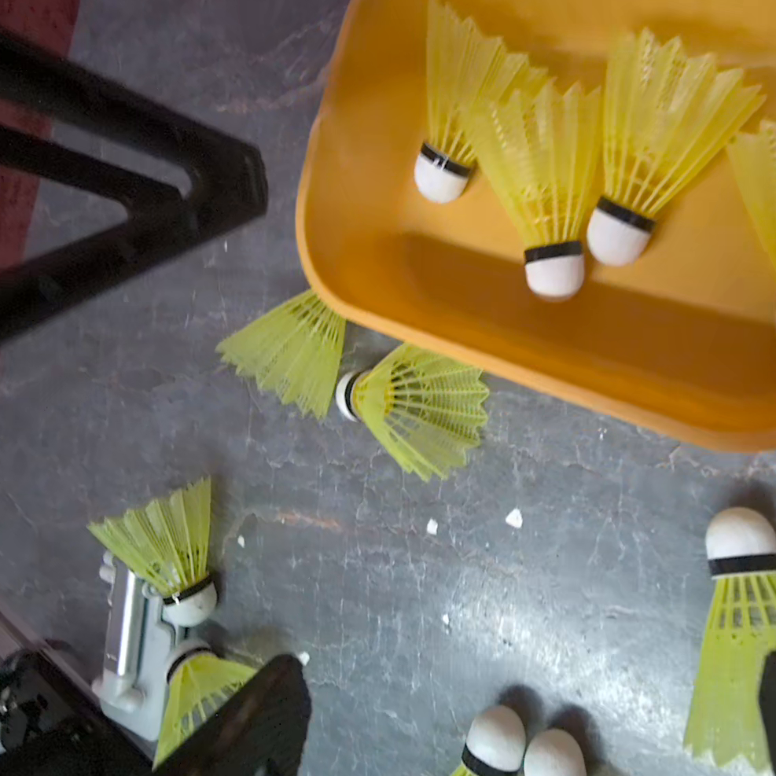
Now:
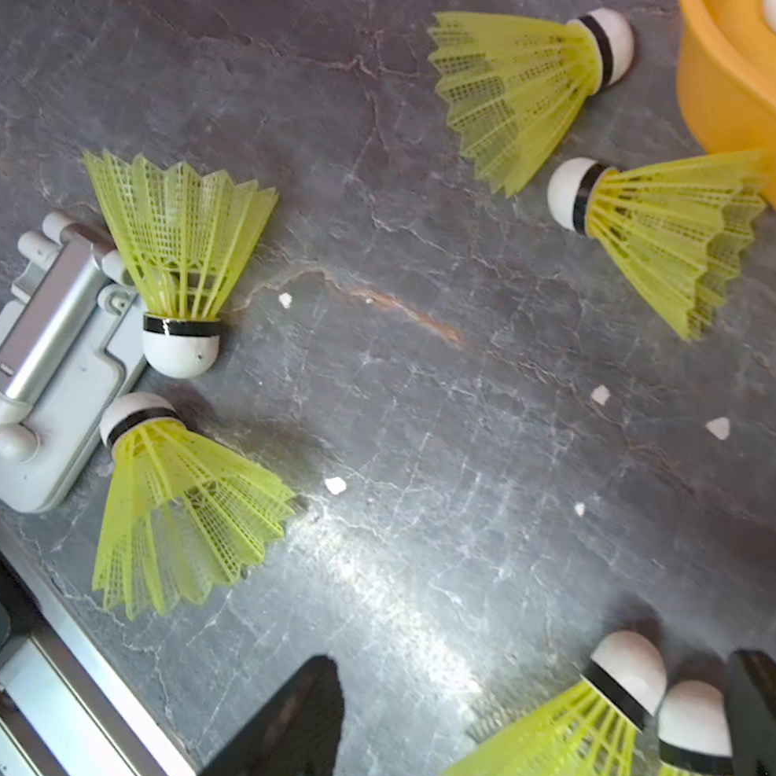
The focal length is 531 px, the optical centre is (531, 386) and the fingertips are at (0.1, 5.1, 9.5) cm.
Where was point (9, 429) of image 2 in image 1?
[126, 694]
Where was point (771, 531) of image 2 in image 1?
[576, 587]
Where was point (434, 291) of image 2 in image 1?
[315, 497]
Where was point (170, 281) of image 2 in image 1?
[181, 563]
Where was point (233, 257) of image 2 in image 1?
[201, 533]
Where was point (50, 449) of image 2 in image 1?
[151, 697]
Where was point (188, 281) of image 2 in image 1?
[187, 559]
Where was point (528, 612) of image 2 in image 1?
[438, 709]
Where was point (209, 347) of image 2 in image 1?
[205, 597]
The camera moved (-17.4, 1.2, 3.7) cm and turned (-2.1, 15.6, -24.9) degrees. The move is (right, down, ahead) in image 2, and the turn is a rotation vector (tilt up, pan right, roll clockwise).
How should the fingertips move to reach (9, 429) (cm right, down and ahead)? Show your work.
Match in image 1: (126, 694)
Lens distortion: small
Corrected for the turn = (126, 694) rotated by (2.1, -15.6, 24.9) degrees = (-296, 471)
Parallax in x = -296 - 9 = -305 px
Pixels from centre = -296 - 531 = -827 px
Depth = (focal length * move right - pixels from centre * move ahead) / parallax = (531 * (-17.4) - (-827) * 3.7) / (-305) = (-9239.4 - (-3059.9)) / (-305) = -6179.5 / (-305) = 20.3 cm
Right of the camera ≈ -20.1 cm
Down from the camera ≈ 1.6 cm
Offset = (right, down, depth) - fingertips = (-20.1, 1.6, 20.3) - (0.1, 5.1, 9.5) = (-20.2, -3.5, 10.8) cm
Is that point where the fingertips would close? no
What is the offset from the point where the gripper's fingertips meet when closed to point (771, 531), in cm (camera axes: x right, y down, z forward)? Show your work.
Match in image 1: (576, 587)
Lens distortion: small
Corrected for the turn = (576, 587) rotated by (2.1, -15.6, 24.9) degrees = (347, 541)
Parallax in x = 347 - 771 = -424 px
Pixels from centre = 347 - 531 = -184 px
Depth = (focal length * move right - pixels from centre * move ahead) / parallax = (531 * (-17.4) - (-184) * 3.7) / (-424) = (-9239.4 - (-680.8)) / (-424) = -8558.6 / (-424) = 20.2 cm
Right of the camera ≈ 9.2 cm
Down from the camera ≈ 5.2 cm
Offset = (right, down, depth) - fingertips = (9.2, 5.2, 20.2) - (0.1, 5.1, 9.5) = (9.1, 0.1, 10.7) cm
Is that point where the fingertips would close? no
